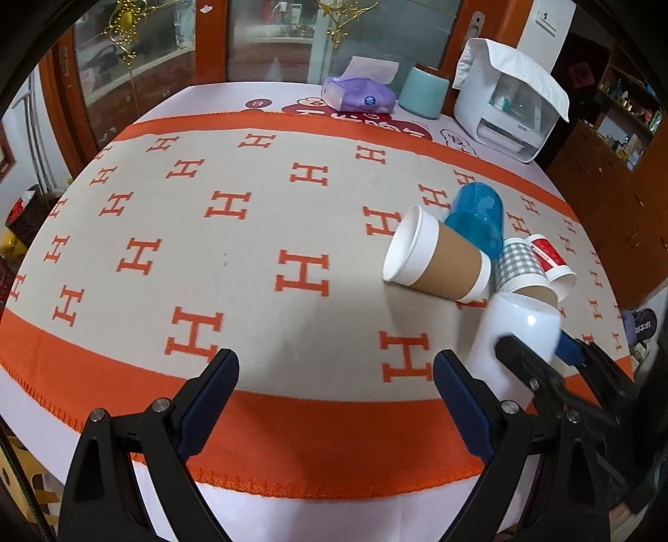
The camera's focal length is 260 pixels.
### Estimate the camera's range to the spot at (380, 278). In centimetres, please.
Roughly 23.2 cm from the viewpoint.

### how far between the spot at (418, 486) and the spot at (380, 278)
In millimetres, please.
Looks like 184 mm.

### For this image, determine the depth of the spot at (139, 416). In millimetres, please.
Looks like 58 mm.

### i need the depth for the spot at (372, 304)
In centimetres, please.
The spot at (372, 304) sits about 21.7 cm away.

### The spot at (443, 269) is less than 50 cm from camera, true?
yes

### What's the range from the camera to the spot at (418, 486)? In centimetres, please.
The camera is 14.0 cm from the spot at (418, 486).

